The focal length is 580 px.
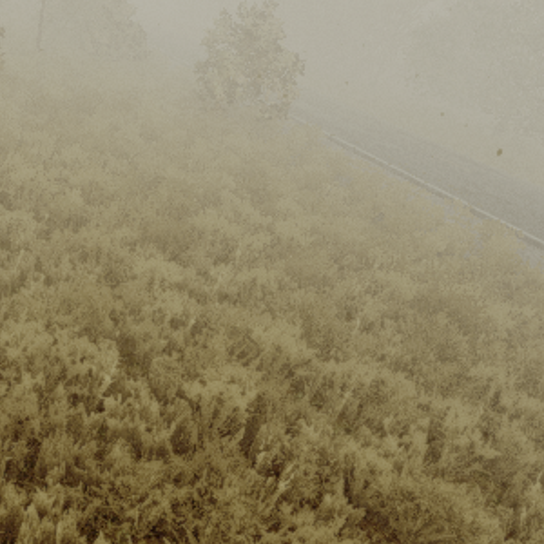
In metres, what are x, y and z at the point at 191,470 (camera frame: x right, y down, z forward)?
(-0.62, 1.46, 4.23)

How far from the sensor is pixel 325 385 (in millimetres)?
6188

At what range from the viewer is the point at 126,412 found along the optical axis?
470cm

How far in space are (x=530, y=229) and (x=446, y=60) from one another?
18.5 metres

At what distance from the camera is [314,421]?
18.2ft

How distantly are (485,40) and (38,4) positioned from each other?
21.7 meters

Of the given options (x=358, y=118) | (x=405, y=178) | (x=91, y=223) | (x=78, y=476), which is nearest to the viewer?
(x=78, y=476)

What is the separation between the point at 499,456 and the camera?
5.88 meters

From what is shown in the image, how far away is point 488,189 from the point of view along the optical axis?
17823mm

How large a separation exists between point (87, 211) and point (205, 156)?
4283mm

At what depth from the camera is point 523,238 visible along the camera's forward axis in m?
14.5

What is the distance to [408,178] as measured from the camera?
1681 cm

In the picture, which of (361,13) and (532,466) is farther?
(361,13)

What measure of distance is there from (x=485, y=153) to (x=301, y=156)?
46.7 ft

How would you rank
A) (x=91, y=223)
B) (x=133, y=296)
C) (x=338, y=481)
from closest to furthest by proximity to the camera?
(x=338, y=481)
(x=133, y=296)
(x=91, y=223)

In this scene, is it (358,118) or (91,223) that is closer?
(91,223)

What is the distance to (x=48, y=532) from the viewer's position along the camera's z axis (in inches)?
135

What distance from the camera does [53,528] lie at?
342 centimetres

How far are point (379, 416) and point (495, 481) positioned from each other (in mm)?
1264

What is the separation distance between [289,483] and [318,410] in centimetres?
149

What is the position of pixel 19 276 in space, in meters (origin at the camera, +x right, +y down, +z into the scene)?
(-2.86, 0.05, 6.15)

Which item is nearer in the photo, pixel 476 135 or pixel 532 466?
pixel 532 466

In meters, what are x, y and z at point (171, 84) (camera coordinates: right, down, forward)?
(-3.36, -6.09, 18.47)
